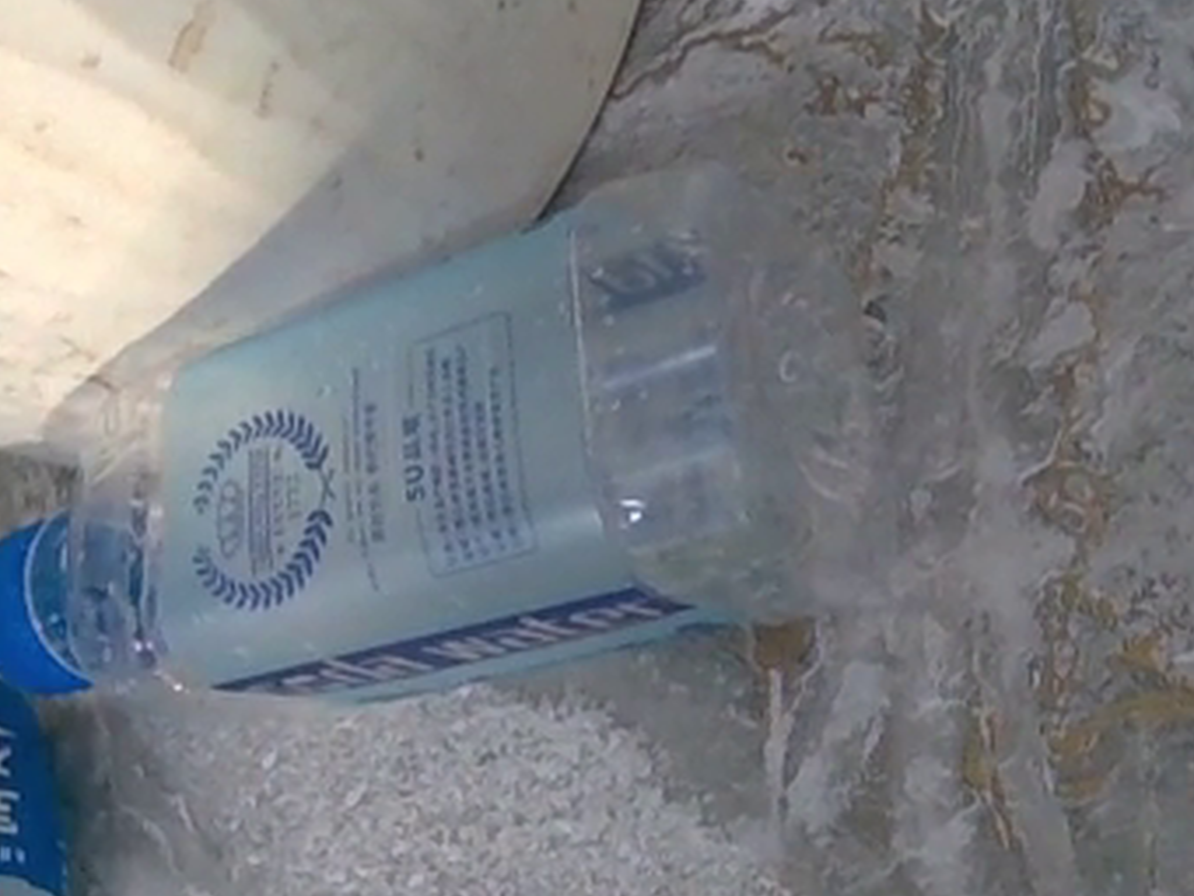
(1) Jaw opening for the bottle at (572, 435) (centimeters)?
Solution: 5.9cm
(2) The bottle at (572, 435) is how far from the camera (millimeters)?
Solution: 171mm
